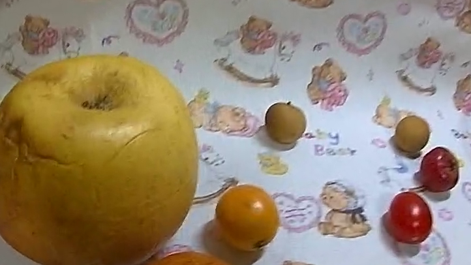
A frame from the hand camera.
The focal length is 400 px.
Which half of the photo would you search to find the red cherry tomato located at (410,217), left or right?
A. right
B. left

A

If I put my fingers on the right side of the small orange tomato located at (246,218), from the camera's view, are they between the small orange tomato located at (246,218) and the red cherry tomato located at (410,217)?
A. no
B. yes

B

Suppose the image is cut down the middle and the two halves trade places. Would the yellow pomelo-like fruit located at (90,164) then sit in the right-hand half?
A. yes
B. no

A

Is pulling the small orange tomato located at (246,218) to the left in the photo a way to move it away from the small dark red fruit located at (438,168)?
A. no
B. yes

B

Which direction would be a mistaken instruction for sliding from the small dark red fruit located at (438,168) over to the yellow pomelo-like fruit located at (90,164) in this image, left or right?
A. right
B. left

A

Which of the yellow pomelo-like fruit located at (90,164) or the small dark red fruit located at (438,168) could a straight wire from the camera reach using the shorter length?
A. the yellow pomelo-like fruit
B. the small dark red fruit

A

